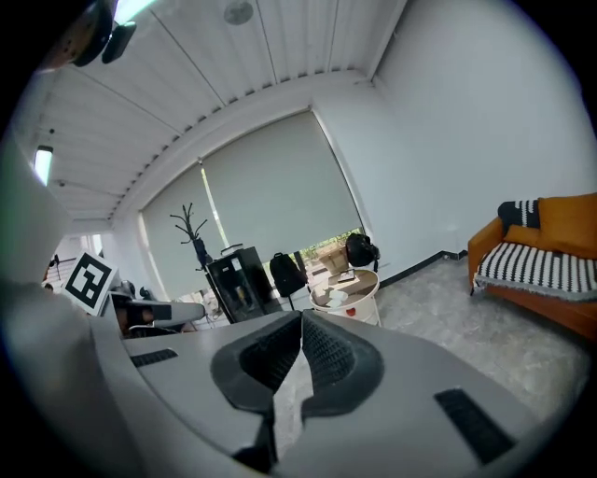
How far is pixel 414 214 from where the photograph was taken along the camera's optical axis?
154.9cm

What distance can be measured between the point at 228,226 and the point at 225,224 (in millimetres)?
56

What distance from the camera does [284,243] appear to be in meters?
1.916

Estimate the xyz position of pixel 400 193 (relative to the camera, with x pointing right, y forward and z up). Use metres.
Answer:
(1.282, 1.545, 0.578)

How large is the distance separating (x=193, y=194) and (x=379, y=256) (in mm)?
2888

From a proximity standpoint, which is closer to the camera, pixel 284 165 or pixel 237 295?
pixel 237 295

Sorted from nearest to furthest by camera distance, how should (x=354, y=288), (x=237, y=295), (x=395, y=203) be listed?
(x=354, y=288) → (x=237, y=295) → (x=395, y=203)

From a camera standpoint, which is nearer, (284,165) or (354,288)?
(354,288)

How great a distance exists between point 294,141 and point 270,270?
1.822 m

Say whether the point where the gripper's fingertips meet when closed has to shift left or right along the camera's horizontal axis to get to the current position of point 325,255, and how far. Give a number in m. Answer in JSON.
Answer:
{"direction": "right", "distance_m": 0.317}

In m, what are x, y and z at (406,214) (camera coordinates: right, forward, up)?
(1.362, 1.560, 0.317)

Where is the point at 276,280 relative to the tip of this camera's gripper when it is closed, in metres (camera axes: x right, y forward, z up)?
(-0.288, 1.585, -0.462)

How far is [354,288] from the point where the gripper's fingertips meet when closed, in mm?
1169

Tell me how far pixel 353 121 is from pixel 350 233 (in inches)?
61.10

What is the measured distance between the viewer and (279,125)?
1775 millimetres

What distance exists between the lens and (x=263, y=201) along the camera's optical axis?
74.12 inches

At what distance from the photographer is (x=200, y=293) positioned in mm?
2009

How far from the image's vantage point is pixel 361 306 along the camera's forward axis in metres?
1.208

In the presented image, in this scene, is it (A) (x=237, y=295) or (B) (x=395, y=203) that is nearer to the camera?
(A) (x=237, y=295)

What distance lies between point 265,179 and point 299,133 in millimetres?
850

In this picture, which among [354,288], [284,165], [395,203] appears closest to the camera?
[354,288]

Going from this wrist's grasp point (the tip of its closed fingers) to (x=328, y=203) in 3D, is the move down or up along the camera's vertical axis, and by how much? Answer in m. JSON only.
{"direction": "up", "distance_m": 0.521}

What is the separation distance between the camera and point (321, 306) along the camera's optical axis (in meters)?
1.063

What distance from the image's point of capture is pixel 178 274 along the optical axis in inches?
79.90

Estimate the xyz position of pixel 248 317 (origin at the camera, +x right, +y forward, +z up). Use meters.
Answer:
(-0.546, 1.327, -0.832)

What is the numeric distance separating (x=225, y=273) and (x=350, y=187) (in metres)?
1.833

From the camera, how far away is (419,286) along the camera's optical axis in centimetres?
133.5
